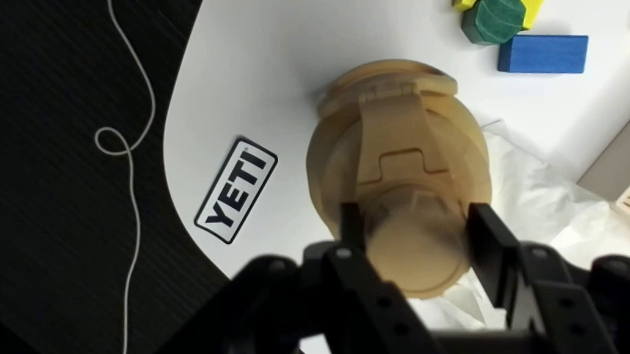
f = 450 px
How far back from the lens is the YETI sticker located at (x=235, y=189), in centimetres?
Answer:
Close to 43.0 cm.
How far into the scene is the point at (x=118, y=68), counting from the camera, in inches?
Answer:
That's 46.4 in.
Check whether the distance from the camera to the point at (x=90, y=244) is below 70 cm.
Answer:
no
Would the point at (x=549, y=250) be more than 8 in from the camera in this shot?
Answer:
no
